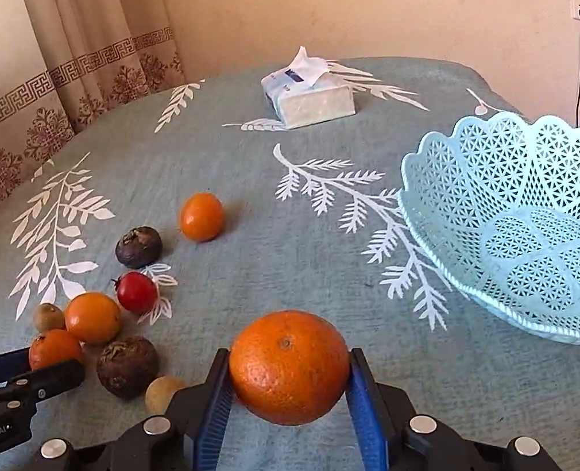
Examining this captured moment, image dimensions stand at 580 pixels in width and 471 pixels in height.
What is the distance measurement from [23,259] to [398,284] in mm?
397

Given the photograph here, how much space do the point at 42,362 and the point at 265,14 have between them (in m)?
1.185

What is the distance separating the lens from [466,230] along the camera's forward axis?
0.227 metres

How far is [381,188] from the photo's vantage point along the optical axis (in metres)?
0.296

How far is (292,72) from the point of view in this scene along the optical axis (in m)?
0.451

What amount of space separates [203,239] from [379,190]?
15.1cm

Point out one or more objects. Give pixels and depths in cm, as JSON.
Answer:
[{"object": "light blue lattice basket", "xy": [555, 238], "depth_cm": 20.2}]

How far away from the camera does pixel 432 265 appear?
21.9cm

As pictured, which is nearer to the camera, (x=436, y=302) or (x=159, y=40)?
(x=436, y=302)

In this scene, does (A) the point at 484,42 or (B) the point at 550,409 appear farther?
(A) the point at 484,42

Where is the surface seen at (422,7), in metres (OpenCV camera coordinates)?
(0.431, -0.763, 0.934)

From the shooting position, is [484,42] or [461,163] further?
[484,42]

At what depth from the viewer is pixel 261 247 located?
264mm

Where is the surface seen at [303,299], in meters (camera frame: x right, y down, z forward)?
(0.008, 0.040, 0.217)

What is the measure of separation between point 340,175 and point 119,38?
32.02 inches

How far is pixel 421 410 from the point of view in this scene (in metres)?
0.146

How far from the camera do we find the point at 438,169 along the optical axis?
0.788 feet

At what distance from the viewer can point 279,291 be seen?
0.227 meters
